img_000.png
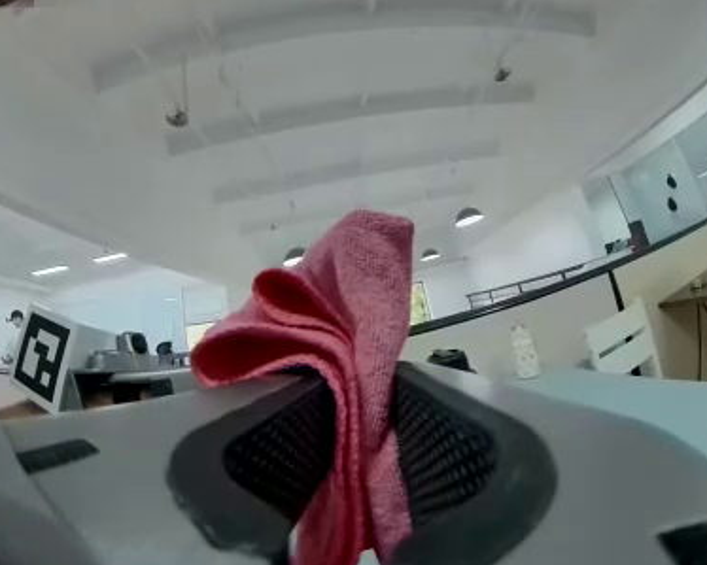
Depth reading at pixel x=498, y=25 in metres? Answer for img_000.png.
1.89 m

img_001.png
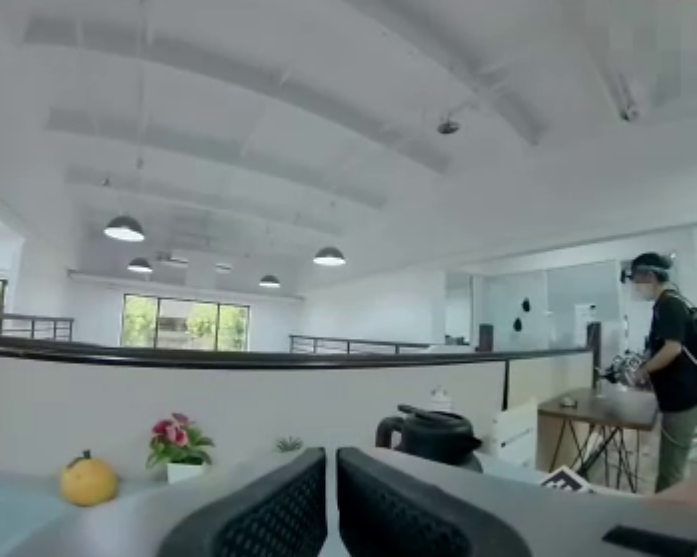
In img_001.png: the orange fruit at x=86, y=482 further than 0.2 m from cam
yes

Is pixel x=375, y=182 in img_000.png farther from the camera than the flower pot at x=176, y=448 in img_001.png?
yes

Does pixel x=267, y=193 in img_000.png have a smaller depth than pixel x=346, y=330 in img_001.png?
yes

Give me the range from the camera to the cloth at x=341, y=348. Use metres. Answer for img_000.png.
0.10 m

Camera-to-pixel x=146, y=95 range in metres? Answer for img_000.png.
2.18 m

